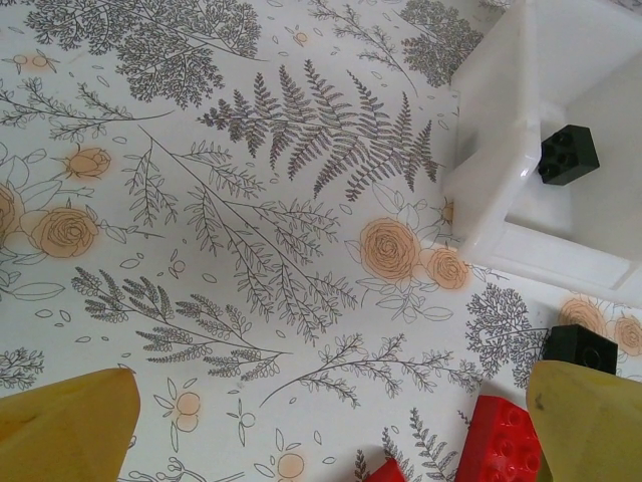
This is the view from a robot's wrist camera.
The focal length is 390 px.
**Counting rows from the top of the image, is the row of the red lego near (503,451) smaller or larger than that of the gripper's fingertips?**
The row number is larger for the red lego near (503,451).

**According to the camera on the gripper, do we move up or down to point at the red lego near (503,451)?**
Needs to go down.

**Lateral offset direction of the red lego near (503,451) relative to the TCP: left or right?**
Confirmed: right.

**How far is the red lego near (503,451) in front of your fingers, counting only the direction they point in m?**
About 0.064 metres along the axis.

